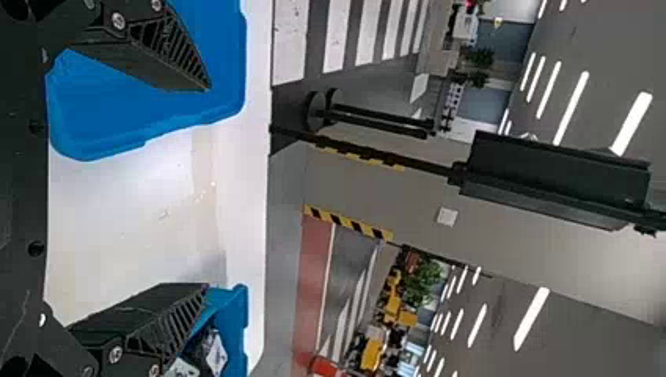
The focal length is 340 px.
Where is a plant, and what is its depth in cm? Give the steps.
Pixel: (420, 281)
Opposite edges: (408, 277), (431, 287)
Size in the image = sqrt((431 - 408)^2 + (287 - 277)^2) = 25 px
Actual size: about 77.6 cm
Distance = focal length * actual size / size in the image = 340 * 77.6 / 25 = 1055.4 cm
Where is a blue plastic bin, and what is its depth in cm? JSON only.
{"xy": [109, 112], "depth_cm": 32.8}
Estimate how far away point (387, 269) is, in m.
10.163
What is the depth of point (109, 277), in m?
0.421
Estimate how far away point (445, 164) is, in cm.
250.5
